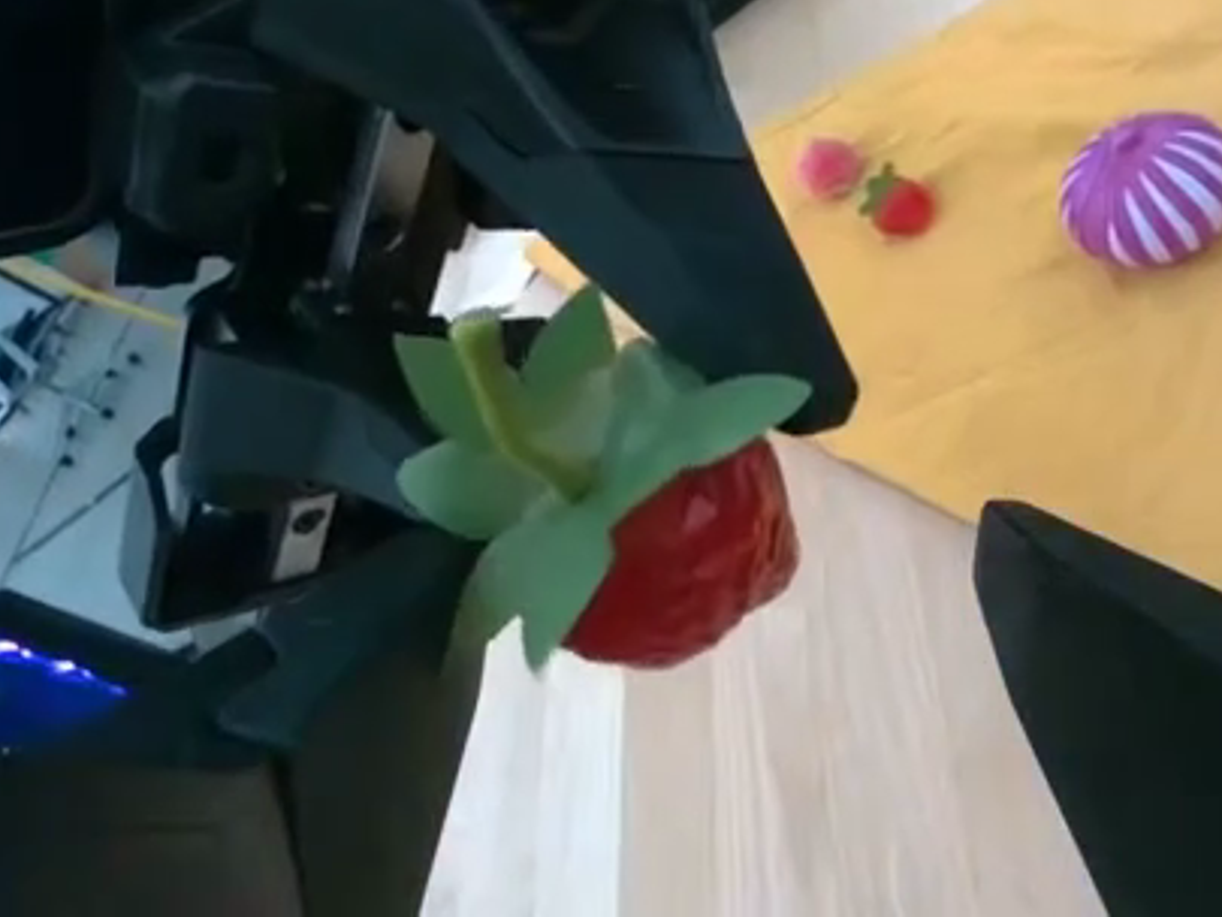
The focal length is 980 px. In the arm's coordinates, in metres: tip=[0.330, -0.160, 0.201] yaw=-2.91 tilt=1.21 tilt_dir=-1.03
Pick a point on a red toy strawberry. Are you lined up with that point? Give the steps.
Red toy strawberry: at (677, 532)
Going straight down, the gripper lands at: (743, 552)
Gap right in the image: about 0.007 m (measured in the arm's xy plane; from this camera angle, the point appears left of the landing spot)
Gap up in the image: about -0.010 m (measured in the arm's xy plane; from this camera angle, the point appears above the landing spot)
Image right, in the arm's axes = (cos(yaw), sin(yaw)) = (cos(-2.91), sin(-2.91)) = (-0.973, -0.230)
Image up, in the arm's axes = (-sin(yaw), cos(yaw)) = (0.230, -0.973)
Move = gap right * image right + gap up * image up = 0.007 * (-0.973, -0.230) + (-0.010) * (0.230, -0.973) = (-0.009, 0.008) m
New position = tip + move = (0.330, -0.160) + (-0.009, 0.008) = (0.321, -0.152) m
Distance to move = sqrt((-0.009)^2 + 0.008^2) = 0.012 m
Lined up (within 0.02 m)? 0.012 < 0.02, so yes
